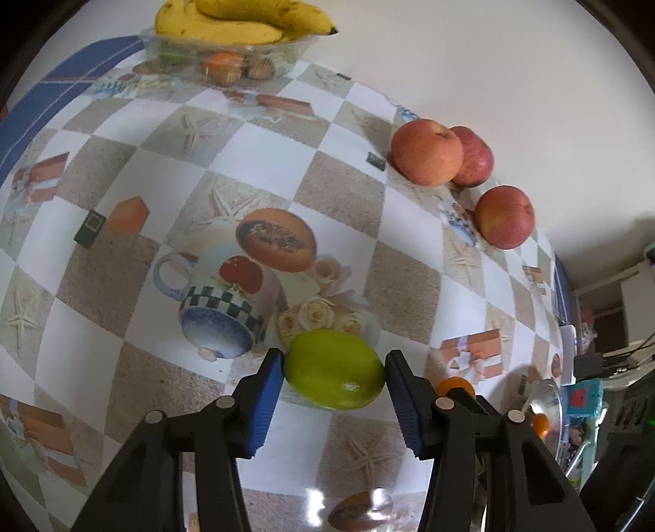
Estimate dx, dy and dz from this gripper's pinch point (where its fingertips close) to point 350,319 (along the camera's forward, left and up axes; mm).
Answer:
(28, -12, 15)

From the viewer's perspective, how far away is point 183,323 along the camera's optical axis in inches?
4.69

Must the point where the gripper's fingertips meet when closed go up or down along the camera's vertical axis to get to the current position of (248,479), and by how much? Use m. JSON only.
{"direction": "down", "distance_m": 0.074}

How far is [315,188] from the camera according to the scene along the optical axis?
171mm

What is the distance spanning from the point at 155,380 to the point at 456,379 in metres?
0.193

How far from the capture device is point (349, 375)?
104 mm

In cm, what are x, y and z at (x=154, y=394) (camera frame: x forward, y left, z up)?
(10.2, 9.5, -5.7)

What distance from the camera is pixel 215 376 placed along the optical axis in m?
0.120

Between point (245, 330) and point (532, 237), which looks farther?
point (532, 237)

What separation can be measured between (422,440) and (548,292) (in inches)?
17.71

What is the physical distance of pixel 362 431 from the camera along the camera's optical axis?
14.2 cm

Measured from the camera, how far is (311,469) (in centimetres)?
12.3

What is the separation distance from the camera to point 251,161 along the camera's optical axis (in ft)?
0.516

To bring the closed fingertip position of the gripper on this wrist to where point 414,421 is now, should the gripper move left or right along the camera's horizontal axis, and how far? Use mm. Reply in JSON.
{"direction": "right", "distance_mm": 27}

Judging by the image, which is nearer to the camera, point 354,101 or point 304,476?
point 304,476

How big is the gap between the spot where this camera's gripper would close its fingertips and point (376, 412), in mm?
59

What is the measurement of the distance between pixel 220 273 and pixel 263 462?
112 mm

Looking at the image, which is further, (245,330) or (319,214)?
(319,214)

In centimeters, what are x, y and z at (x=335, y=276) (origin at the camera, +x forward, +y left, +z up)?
(16.1, -0.3, 0.8)

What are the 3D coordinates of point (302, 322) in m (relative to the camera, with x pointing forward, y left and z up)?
(0.147, 0.017, -0.021)

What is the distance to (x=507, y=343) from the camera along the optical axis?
0.217 meters

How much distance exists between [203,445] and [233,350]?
0.252ft

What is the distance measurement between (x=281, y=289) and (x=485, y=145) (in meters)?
0.286

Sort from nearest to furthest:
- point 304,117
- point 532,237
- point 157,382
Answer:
point 157,382 < point 304,117 < point 532,237

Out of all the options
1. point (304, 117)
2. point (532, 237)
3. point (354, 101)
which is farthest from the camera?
point (532, 237)

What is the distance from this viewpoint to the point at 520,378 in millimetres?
221

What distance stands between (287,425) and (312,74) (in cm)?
35.8
